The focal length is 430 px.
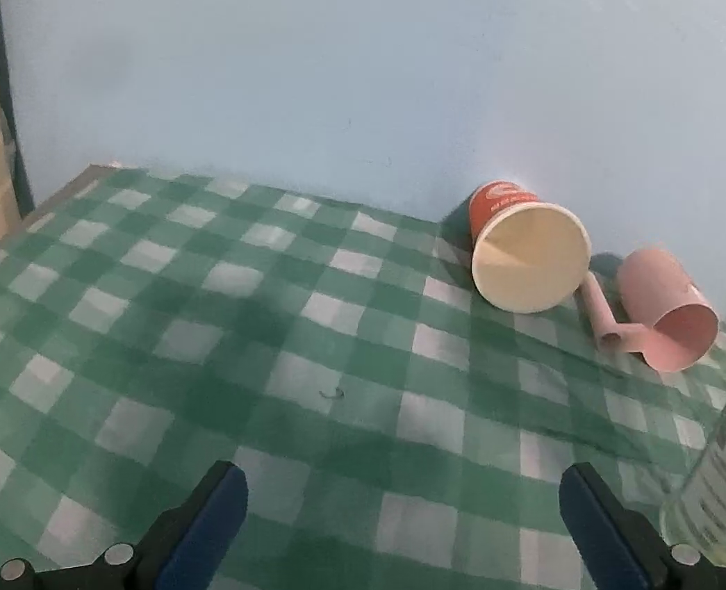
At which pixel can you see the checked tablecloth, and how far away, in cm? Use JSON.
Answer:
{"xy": [265, 349], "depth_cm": 22.9}

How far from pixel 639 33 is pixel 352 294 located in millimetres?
320

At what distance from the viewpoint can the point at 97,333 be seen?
213 millimetres

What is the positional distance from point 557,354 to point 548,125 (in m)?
0.193

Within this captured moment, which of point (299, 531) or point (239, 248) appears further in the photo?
point (239, 248)

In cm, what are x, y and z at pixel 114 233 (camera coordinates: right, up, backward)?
(-18.9, 5.1, -28.5)

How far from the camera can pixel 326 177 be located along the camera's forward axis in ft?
1.236

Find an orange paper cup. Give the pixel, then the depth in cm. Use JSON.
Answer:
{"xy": [526, 252], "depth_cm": 34.1}

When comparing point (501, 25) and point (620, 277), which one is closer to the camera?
point (501, 25)

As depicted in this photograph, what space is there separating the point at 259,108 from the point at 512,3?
225mm

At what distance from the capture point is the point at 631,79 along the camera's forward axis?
0.909 ft

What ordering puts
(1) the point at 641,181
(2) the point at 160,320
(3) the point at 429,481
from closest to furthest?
(3) the point at 429,481
(2) the point at 160,320
(1) the point at 641,181

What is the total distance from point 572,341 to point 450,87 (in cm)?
22.3

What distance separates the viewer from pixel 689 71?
0.836 ft

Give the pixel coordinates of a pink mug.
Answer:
(668, 315)

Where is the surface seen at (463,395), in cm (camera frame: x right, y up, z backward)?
(5.6, -5.6, -23.1)

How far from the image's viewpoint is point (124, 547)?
0.066 metres

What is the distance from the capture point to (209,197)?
1.133 ft

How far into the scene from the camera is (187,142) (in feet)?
1.191

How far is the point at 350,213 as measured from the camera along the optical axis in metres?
0.365
